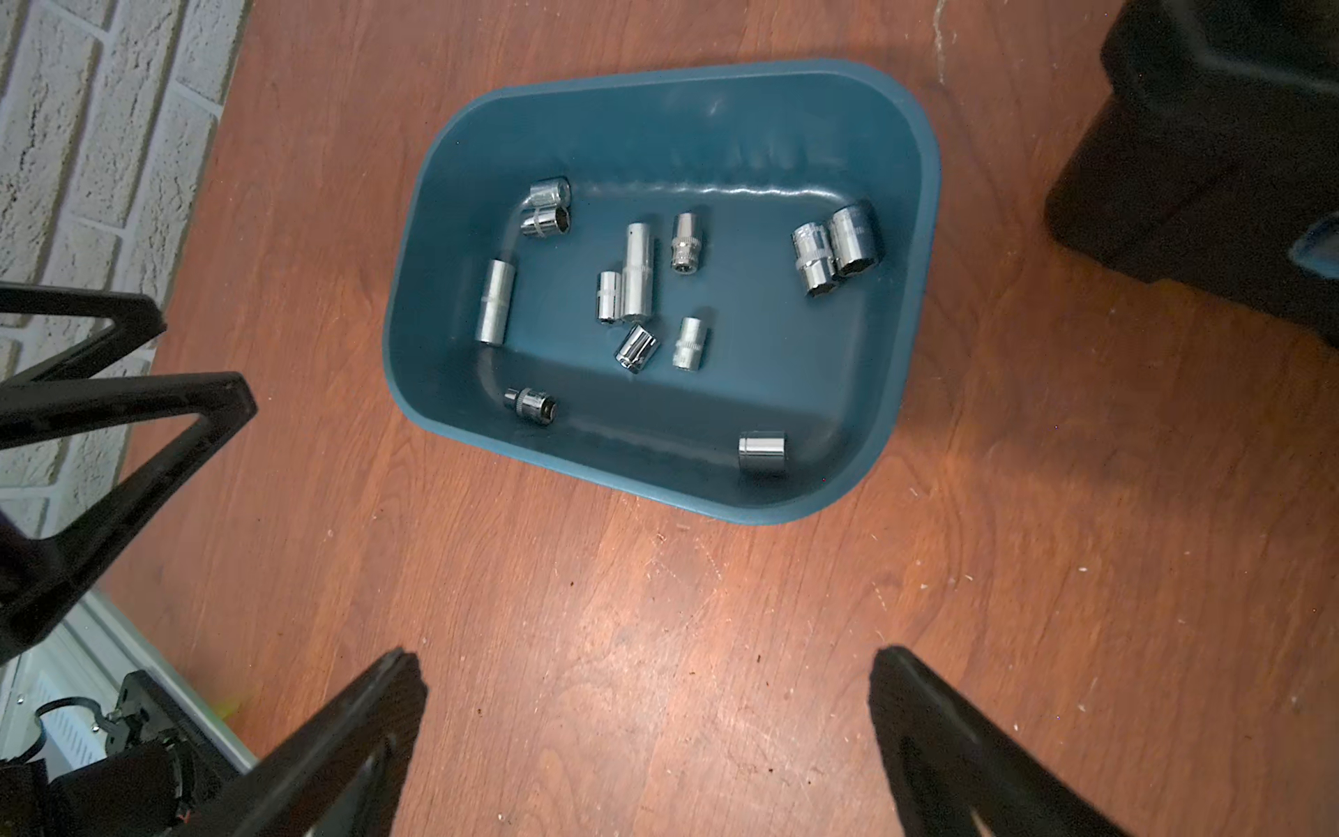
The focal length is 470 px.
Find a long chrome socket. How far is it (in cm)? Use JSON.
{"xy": [639, 271], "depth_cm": 24.8}
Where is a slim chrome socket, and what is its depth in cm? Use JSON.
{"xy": [495, 303], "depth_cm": 28.6}
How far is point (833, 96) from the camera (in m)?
0.178
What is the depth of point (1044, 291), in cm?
19.2
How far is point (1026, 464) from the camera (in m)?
0.189
